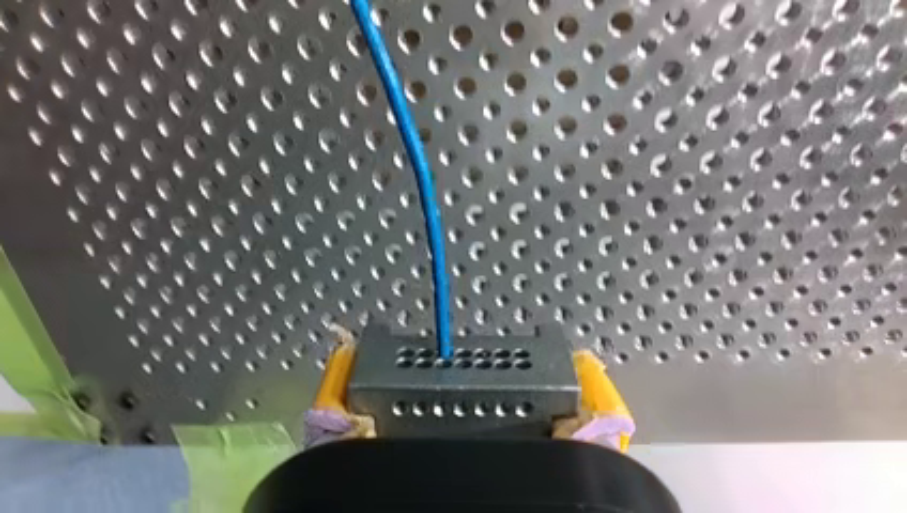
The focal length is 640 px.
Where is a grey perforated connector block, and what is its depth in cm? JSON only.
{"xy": [488, 392], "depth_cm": 11.5}
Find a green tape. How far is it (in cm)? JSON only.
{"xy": [234, 452], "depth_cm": 40.2}
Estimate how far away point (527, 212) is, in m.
0.29
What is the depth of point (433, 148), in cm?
27.7
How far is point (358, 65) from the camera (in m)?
0.26
